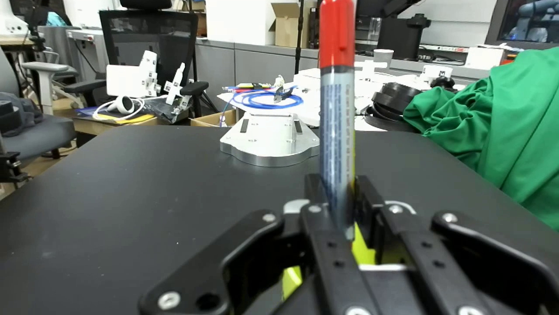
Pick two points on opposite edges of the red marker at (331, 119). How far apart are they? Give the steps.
True size: about 1.6 cm
Edges: (320, 119), (353, 119)
Apparent size = 353 - 320 = 33 px
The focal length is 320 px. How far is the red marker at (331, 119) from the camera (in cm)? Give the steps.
Depth = focal length * true size / apparent size = 320 * 1.6 / 33 = 15.5 cm
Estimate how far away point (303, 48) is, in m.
2.47
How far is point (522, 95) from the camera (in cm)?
64.9
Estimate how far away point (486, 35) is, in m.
2.00
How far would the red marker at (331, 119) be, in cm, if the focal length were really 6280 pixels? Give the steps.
Depth = focal length * true size / apparent size = 6280 * 1.6 / 33 = 304.5 cm
